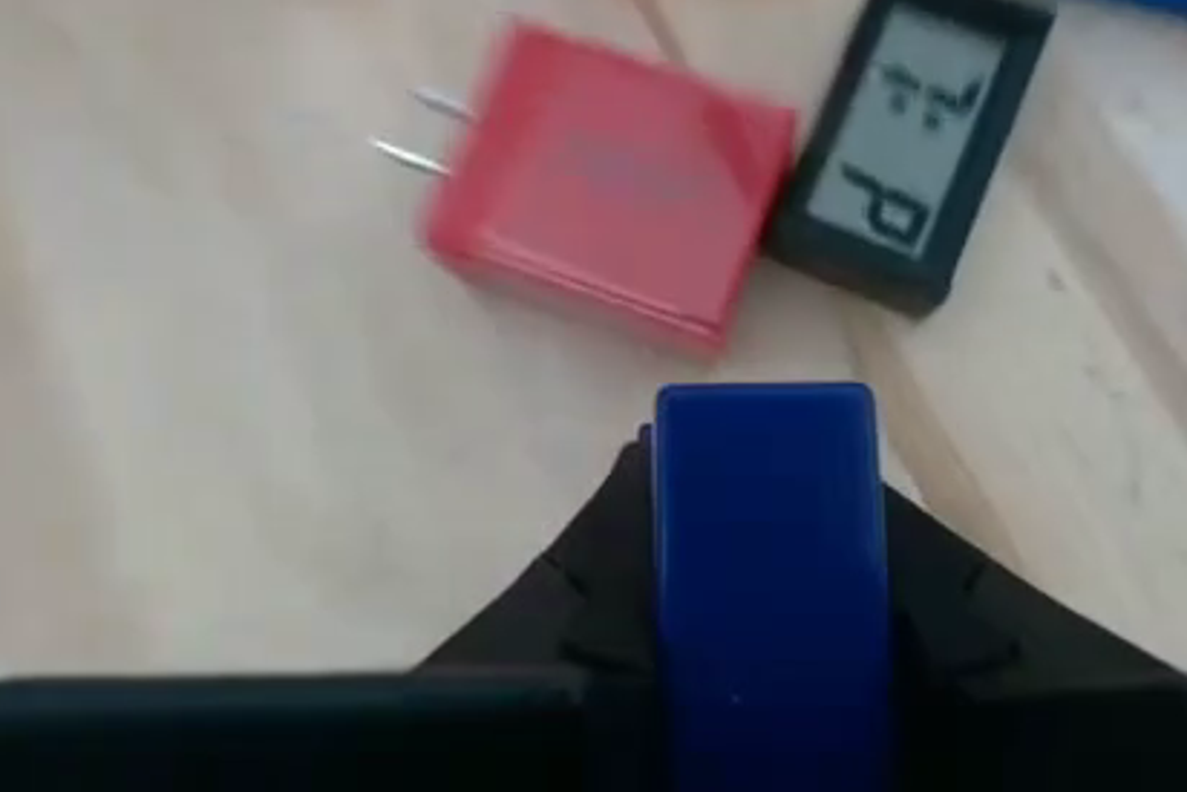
Question: How much distance separates the camera from the grey display seen at 906,131? Report lengths in inches. No need to be exact.
Answer: 7

